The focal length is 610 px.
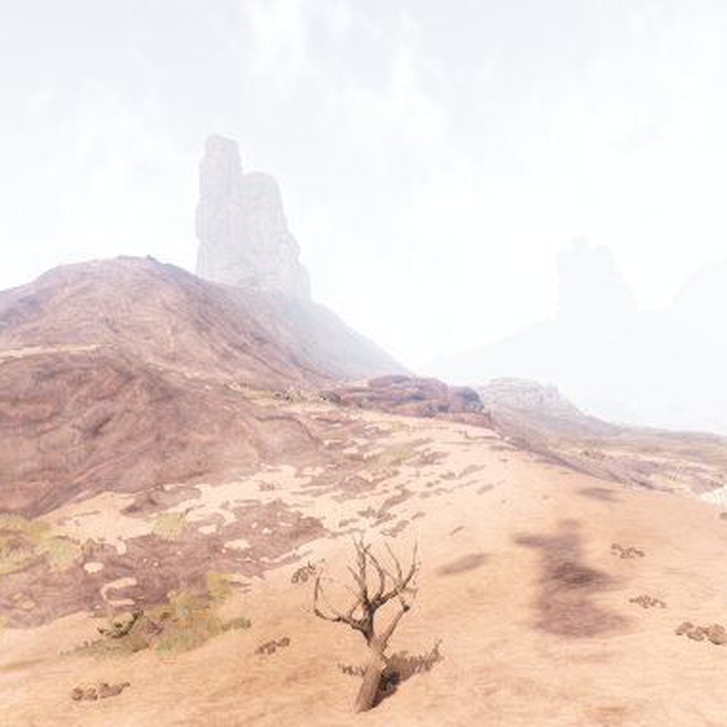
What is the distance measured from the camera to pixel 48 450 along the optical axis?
23225mm

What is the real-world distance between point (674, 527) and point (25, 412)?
22886 millimetres

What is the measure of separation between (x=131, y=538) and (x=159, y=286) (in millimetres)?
32663

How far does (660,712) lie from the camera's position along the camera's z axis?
6.44 metres

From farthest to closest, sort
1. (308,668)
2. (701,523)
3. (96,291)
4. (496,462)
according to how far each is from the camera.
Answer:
(96,291), (496,462), (701,523), (308,668)

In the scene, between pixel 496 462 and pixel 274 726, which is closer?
pixel 274 726

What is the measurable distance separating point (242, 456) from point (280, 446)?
167 centimetres

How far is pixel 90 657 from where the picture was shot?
36.9ft

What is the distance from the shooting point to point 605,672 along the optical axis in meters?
7.75

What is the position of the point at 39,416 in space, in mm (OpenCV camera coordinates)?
(-13186, 2170, 24048)

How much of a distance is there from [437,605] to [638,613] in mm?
3413

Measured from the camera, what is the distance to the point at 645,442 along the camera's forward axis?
58708mm

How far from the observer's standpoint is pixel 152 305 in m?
42.0

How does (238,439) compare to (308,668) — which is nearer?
(308,668)

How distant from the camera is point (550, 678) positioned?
7.74 meters

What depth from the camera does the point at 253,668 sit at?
374 inches

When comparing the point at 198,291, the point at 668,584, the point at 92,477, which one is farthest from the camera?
the point at 198,291

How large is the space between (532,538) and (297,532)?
640cm

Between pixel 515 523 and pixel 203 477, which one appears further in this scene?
pixel 203 477

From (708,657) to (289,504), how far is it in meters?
12.6

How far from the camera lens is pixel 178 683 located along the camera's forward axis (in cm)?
901

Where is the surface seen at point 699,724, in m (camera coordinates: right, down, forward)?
(3.19, 3.46, 6.07)

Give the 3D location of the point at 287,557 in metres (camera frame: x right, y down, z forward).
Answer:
(-2.03, 5.10, 15.92)
